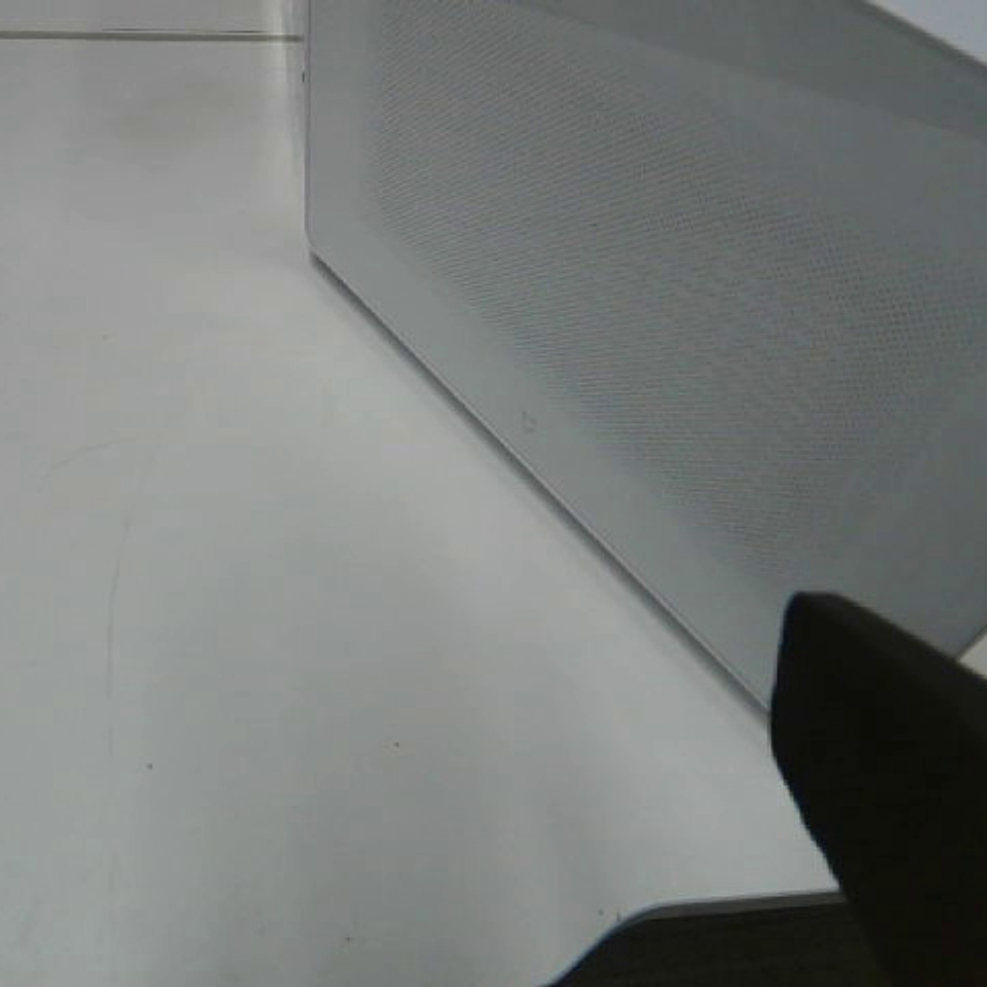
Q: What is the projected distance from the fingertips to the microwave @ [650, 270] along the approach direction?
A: 227 millimeters
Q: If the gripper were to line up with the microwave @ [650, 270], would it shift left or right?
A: right
